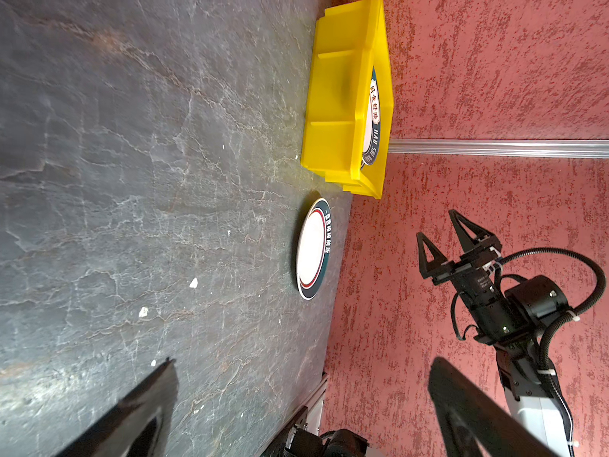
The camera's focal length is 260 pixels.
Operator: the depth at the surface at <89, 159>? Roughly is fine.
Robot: The camera is 14 centimetres from the surface at <89, 159>.
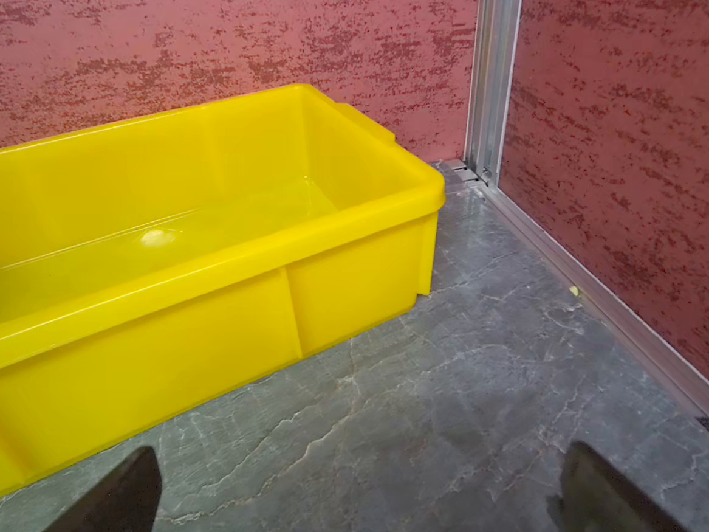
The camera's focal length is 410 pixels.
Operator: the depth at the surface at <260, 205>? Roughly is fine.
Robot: The camera is 41 centimetres from the surface at <260, 205>.
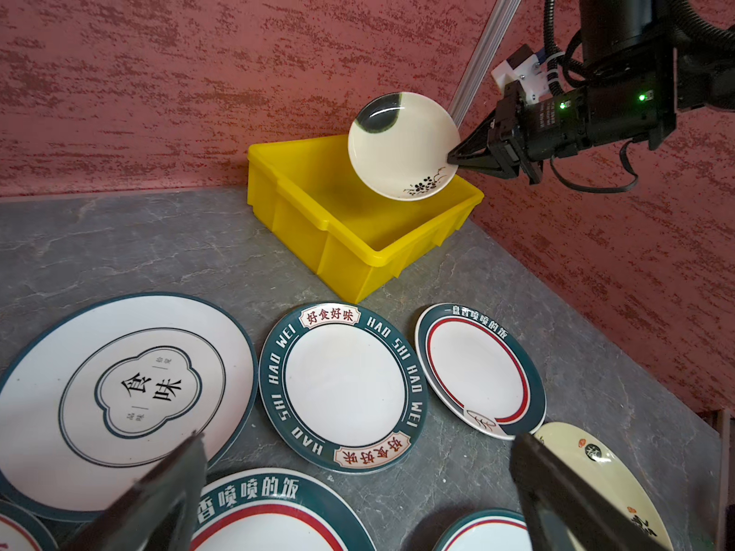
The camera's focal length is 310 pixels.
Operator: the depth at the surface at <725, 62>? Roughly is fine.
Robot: The camera is 23 centimetres from the surface at <725, 62>.
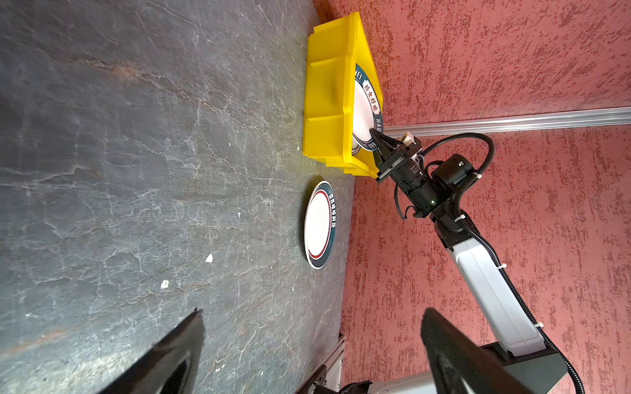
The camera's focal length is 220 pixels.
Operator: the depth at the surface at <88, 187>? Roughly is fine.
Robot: The camera is 15 centimetres from the surface at <88, 187>.
